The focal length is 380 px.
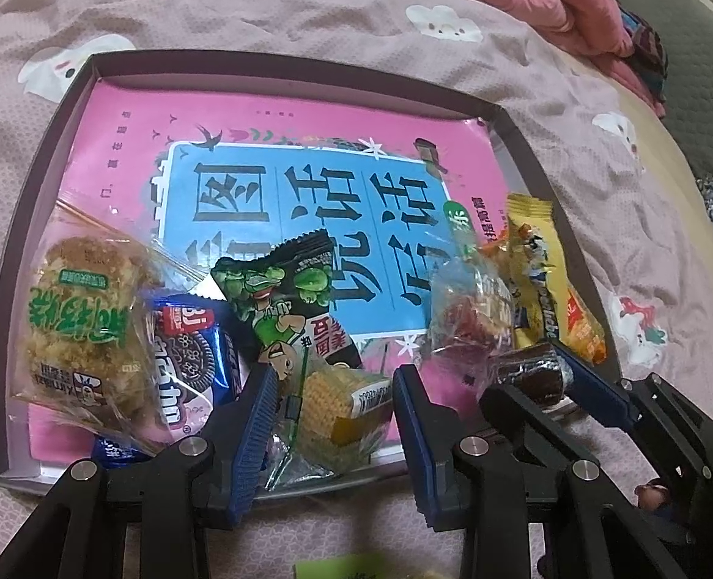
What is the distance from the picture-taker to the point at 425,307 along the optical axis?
7.44 inches

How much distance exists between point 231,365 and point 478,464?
0.288 ft

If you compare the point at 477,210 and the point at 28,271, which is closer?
the point at 28,271

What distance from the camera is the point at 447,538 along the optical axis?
0.144m

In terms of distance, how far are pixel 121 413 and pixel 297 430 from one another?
55mm

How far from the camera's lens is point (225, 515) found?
63 millimetres

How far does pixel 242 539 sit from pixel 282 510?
0.81 inches

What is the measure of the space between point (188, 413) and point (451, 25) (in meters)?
0.459

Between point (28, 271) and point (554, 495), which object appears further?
point (28, 271)

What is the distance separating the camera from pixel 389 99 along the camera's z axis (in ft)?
0.800

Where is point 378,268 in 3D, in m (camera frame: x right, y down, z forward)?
(0.011, -0.011, 0.189)

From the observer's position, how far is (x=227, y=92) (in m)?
0.205

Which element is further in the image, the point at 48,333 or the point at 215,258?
the point at 215,258

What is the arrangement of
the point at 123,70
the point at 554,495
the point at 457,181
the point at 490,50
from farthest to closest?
the point at 490,50 → the point at 457,181 → the point at 123,70 → the point at 554,495

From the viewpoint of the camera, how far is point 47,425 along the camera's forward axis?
0.103 metres

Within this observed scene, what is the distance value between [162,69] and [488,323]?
0.231 meters

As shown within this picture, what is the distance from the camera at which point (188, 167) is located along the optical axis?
0.577 ft

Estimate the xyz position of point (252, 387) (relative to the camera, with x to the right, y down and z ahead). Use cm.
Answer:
(-3.0, 2.9, 10.4)

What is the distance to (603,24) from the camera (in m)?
0.660

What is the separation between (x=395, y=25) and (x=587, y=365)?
1.128 ft

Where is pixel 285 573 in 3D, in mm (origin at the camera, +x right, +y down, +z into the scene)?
(-26, 112, 116)

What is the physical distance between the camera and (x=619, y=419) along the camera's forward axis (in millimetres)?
129

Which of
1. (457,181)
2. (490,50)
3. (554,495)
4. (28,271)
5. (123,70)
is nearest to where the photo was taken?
(554,495)
